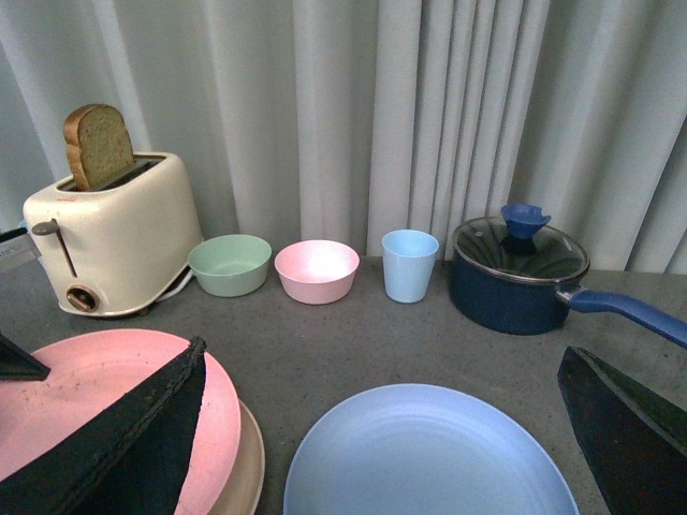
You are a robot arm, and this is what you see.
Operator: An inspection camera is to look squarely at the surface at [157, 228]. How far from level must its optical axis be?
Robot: approx. 3 degrees
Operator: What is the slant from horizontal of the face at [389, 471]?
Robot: approx. 2 degrees
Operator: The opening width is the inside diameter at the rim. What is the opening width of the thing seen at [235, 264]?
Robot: approx. 11 cm
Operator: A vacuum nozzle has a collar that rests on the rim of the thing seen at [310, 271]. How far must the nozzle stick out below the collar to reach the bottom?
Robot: approx. 4 cm
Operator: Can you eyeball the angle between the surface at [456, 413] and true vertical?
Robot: approx. 52 degrees
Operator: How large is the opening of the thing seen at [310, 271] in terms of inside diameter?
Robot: approx. 11 cm
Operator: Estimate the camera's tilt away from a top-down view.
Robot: approx. 60 degrees
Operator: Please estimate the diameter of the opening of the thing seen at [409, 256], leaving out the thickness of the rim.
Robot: approx. 7 cm
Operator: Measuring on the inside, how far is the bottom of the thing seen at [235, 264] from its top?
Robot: approx. 4 cm
